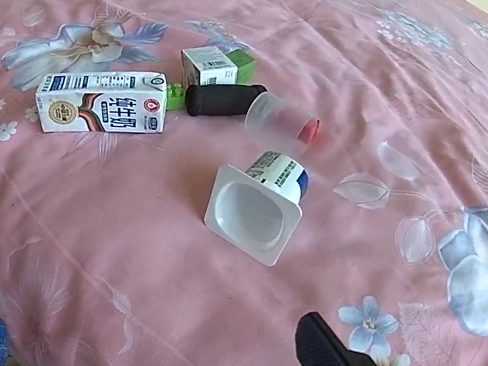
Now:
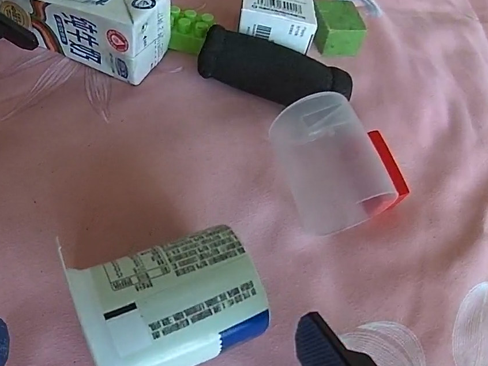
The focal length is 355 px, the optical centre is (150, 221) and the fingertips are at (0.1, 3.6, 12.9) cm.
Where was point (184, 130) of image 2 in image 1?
[204, 142]
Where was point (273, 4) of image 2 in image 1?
[211, 64]
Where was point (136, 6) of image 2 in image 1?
[155, 83]
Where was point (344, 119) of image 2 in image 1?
[275, 102]
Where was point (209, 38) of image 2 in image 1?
[190, 94]
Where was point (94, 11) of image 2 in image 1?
[131, 91]
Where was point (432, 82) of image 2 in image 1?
[298, 71]
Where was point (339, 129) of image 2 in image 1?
[274, 107]
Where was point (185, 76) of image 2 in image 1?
[184, 119]
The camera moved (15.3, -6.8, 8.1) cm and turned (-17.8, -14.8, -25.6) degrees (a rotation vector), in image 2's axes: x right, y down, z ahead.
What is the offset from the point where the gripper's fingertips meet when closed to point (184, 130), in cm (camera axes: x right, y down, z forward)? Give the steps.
In image 1: (204, 142)
Lens distortion: small
Without the rotation = (204, 142) rotated by (17.8, 14.8, 25.6) degrees = (379, 66)
Shift in x = 379 - 184 = 195 px
Pixels from centre = 379 - 150 = 229 px
Depth = (focal length * move right - pixels from centre * move ahead) / shift = (355 * 15.3 - 229 * 8.1) / 195 = (5431.5 - 1854.9) / 195 = 3576.6 / 195 = 18.3 cm
Right of the camera = (x - centre x) * depth / focal length = (184 - 150) * 18.3 / 355 = 1.8 cm
Down from the camera = (y - centre y) * depth / focal length = (130 - 221) * 18.3 / 355 = -4.7 cm
From the fingertips = (right, down, depth) - fingertips = (1.8, -4.7, 18.3) - (0.1, 3.6, 12.9) = (1.7, -8.3, 5.4) cm
Between the fingers? no
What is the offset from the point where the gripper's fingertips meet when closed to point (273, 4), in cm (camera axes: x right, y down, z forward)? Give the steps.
In image 1: (211, 64)
Lens distortion: large, but it mostly cancels out here
Without the rotation = (211, 64) rotated by (17.8, 14.8, 25.6) degrees = (453, -37)
Shift in x = 453 - 273 = 180 px
Pixels from centre = 453 - 150 = 303 px
Depth = (focal length * move right - pixels from centre * move ahead) / shift = (355 * 15.3 - 303 * 8.1) / 180 = (5431.5 - 2454.3) / 180 = 2977.2 / 180 = 16.5 cm
Right of the camera ≈ 7.0 cm
Down from the camera ≈ -12.3 cm
From the fingertips = (right, down, depth) - fingertips = (7.0, -12.3, 16.5) - (0.1, 3.6, 12.9) = (6.9, -15.9, 3.6) cm
Between the fingers? no
